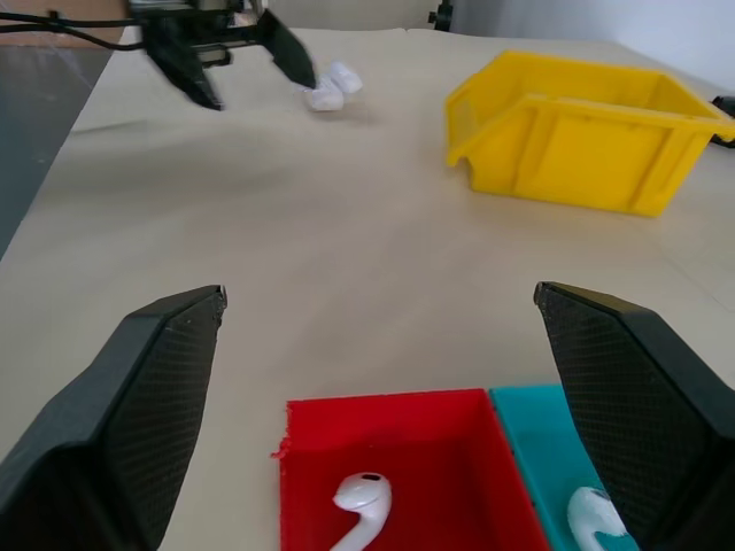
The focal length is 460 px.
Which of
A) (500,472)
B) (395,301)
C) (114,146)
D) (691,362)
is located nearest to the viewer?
(691,362)

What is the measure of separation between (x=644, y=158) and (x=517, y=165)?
3.49 inches

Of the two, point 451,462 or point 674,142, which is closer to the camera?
point 451,462

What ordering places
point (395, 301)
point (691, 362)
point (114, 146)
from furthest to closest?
point (114, 146), point (395, 301), point (691, 362)

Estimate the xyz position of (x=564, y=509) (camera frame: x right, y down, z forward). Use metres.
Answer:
(0.074, 0.086, 0.162)

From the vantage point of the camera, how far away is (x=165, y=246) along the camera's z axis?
0.264 metres

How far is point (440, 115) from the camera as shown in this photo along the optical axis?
46.3 centimetres

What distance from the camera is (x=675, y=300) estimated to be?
0.892ft

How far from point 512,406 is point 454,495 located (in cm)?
4.0

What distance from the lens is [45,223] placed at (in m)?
0.272

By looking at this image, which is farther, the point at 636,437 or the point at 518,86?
the point at 518,86

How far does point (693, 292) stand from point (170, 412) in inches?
12.41

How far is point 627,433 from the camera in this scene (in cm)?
7.0

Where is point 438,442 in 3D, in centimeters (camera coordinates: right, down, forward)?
(3.0, 6.7, 17.8)

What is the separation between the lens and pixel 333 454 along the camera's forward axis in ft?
0.563

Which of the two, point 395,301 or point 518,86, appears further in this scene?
point 518,86

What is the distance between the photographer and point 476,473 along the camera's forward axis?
0.169 meters

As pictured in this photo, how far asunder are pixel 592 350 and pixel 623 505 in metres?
0.025

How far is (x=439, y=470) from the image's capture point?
17.2 cm

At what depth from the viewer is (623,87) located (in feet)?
1.300

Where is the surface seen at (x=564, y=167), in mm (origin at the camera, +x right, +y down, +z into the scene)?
(149, -78, 330)

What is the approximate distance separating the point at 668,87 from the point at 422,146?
0.213 metres

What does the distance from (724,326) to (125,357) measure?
0.311m
